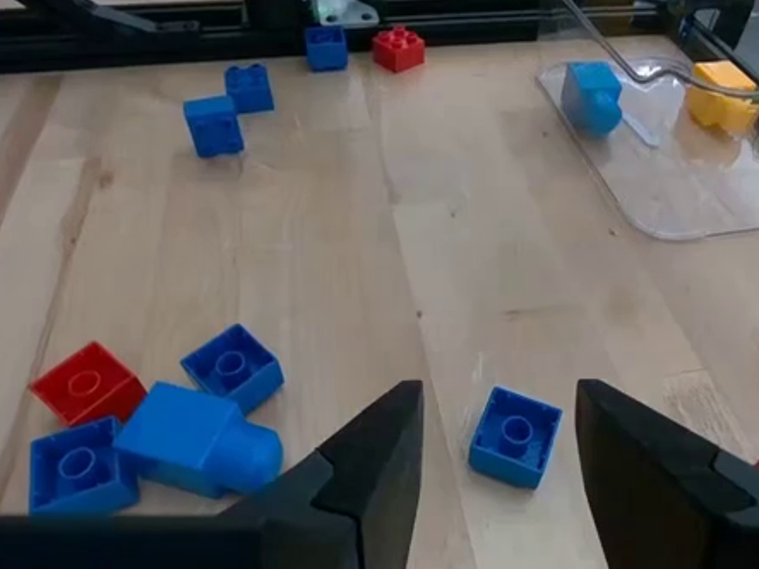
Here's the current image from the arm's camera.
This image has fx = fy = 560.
Query: What sign is the small blue block at pixel (232, 369)'s horizontal offset from centre if rightward counts as positive, positive or negative?
Result: negative
Query: If the small blue block at pixel (232, 369) were knocked straight sideways toward the farther of the photo's left and right edges, which edge would it head for, left or right?
Result: right
Query: For someone looking through this camera's viewfinder, is the red block at pixel (91, 389) on their left or right?
Result: left
